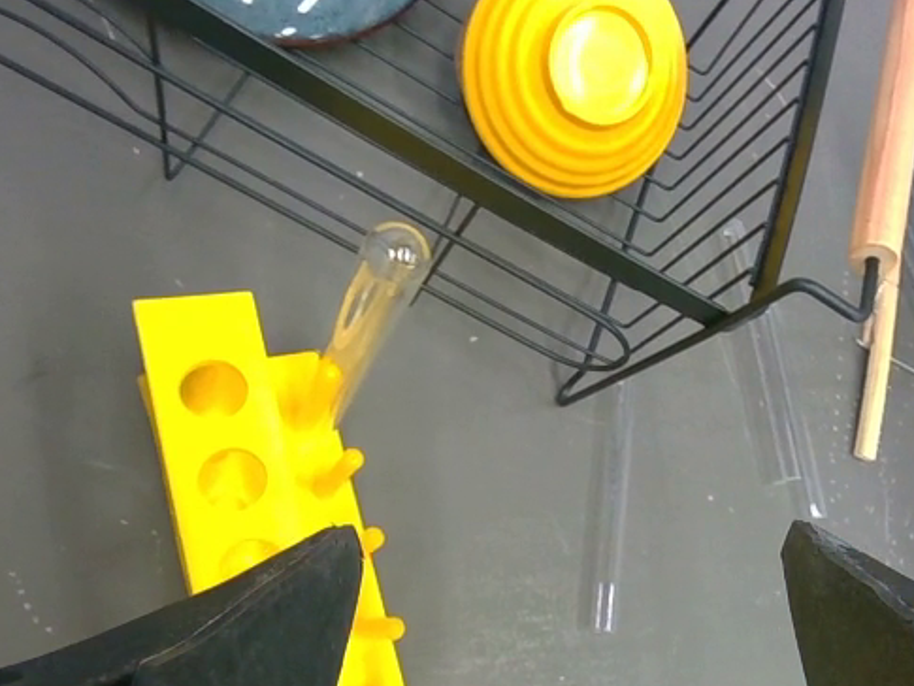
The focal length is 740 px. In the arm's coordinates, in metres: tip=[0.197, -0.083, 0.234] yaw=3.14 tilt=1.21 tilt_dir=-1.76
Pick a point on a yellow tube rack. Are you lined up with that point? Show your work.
Yellow tube rack: at (234, 466)
Going straight down, the gripper lands at: (373, 612)
Offset right in the picture ≈ -0.064 m
Offset up in the picture ≈ 0.042 m
Picture right, in the arm's axes = (cos(yaw), sin(yaw)) = (cos(3.14), sin(3.14)) = (-1.000, 0.002)
Picture up, in the arm's axes = (-sin(yaw), cos(yaw)) = (-0.002, -1.000)
Move = offset right × picture right + offset up × picture up = -0.064 × (-1.000, 0.002) + 0.042 × (-0.002, -1.000) = (0.064, -0.042) m
Target = tip + move = (0.197, -0.083) + (0.064, -0.042) = (0.261, -0.125) m
Distance to move = √(0.064² + (-0.042)²) = 0.077 m
Lined up (within 0.02 m)? 0.077 ≥ 0.02, so no
